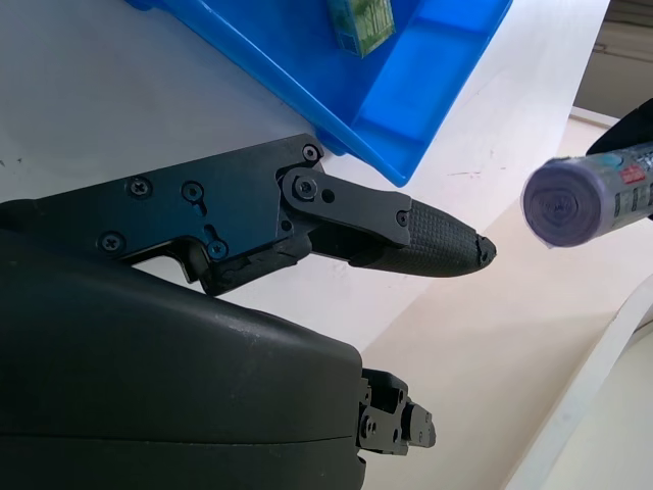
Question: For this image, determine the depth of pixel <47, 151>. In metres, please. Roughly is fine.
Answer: 0.20 metres

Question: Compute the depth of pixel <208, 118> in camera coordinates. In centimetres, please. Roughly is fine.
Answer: 25 centimetres

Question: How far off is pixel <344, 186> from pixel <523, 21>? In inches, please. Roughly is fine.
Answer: 20 inches

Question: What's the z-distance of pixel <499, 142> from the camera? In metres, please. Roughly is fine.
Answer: 0.58 metres

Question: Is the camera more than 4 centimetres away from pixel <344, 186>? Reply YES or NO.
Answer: YES

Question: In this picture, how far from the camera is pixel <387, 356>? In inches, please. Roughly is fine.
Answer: 35 inches

